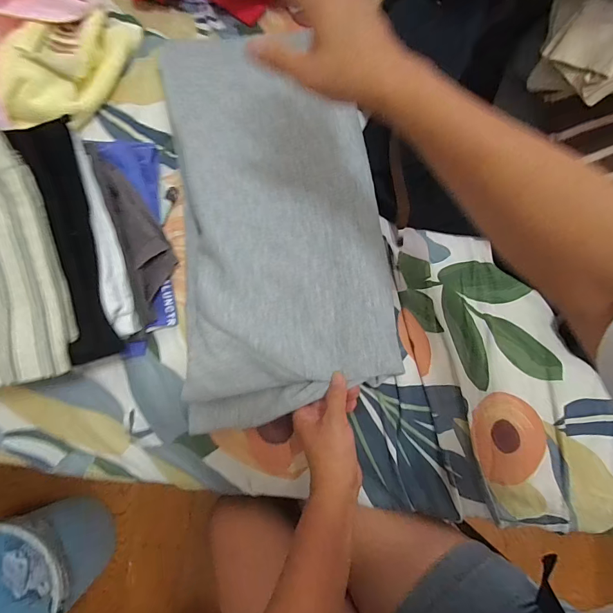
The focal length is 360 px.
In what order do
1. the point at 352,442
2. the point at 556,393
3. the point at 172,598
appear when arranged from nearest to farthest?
the point at 352,442
the point at 556,393
the point at 172,598

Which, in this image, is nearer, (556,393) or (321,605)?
(321,605)

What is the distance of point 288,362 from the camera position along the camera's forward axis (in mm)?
401

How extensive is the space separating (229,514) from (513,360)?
1.391 ft

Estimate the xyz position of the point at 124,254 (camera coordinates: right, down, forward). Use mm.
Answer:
(-206, -59, 409)

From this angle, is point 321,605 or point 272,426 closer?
point 321,605

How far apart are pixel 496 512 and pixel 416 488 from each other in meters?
0.10

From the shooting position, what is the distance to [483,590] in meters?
0.40

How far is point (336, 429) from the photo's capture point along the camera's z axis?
0.36m

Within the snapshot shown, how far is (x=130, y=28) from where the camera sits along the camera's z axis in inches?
19.58

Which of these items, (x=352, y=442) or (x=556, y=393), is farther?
(x=556, y=393)

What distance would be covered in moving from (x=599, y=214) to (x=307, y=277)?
271 millimetres

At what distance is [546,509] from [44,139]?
0.70m

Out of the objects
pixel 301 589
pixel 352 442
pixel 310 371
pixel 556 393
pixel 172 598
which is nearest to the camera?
pixel 301 589

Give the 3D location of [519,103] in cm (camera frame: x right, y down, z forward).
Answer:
(27.6, -26.2, 46.8)

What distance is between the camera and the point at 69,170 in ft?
1.22

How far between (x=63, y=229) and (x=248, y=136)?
0.803ft

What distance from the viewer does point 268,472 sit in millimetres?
440

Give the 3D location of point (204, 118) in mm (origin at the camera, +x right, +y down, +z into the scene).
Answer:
(-133, -244, 469)

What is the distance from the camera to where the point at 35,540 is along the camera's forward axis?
63.6 cm

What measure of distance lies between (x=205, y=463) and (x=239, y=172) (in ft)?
1.18

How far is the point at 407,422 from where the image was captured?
0.44 m

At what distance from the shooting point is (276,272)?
422mm
